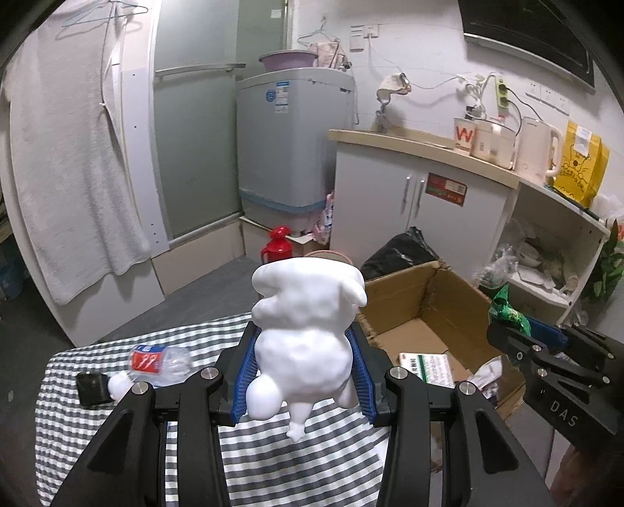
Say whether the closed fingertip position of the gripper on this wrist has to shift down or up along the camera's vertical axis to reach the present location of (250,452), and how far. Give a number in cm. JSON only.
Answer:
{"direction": "down", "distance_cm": 18.9}

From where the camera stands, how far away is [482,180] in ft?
1.906

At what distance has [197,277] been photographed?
4.347ft

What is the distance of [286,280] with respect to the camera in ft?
0.284

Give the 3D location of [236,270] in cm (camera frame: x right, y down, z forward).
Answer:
(-39.4, 1.6, 141.0)

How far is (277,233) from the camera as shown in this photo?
1033 mm

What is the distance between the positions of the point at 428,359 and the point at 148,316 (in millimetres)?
1262

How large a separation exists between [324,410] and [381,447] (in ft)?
0.310

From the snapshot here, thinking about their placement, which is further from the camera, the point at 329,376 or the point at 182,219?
the point at 182,219

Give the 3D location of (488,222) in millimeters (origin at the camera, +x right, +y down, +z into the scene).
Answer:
(627, -152, 624)

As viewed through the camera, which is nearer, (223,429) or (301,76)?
(223,429)

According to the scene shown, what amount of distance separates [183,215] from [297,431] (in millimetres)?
1259

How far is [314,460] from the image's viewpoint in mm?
220

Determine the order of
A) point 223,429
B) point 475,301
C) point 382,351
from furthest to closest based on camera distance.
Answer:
point 475,301
point 223,429
point 382,351

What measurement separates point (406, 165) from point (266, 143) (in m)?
0.610

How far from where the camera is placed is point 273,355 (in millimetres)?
83

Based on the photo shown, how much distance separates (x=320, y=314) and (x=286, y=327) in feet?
0.046

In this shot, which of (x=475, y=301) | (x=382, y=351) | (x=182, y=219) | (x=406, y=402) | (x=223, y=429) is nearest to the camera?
(x=406, y=402)

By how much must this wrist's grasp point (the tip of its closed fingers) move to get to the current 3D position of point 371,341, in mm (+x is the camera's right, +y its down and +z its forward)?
(78, 49, 128)

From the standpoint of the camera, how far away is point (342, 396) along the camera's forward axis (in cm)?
8.8

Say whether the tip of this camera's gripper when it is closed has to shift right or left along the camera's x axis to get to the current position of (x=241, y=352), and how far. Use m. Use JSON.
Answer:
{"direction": "left", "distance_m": 0.024}

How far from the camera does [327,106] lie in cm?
88.2

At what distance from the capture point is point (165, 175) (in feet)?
3.132

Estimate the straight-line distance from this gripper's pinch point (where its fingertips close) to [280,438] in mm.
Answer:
210

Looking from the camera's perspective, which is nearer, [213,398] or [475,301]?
[213,398]

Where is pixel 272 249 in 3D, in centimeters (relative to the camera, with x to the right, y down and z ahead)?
(-13.3, -8.3, 105.5)

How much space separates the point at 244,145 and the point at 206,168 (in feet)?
0.760
